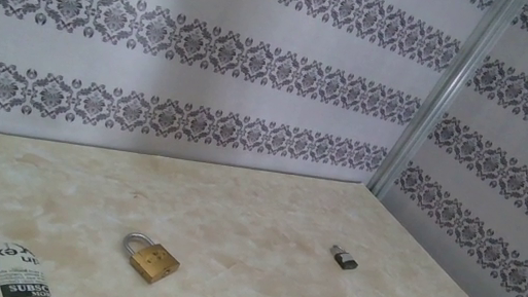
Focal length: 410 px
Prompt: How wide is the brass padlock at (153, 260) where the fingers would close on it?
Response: 4.6 cm

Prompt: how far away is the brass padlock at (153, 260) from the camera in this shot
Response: 48.5 cm

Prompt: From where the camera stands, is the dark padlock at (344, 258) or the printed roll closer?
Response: The printed roll

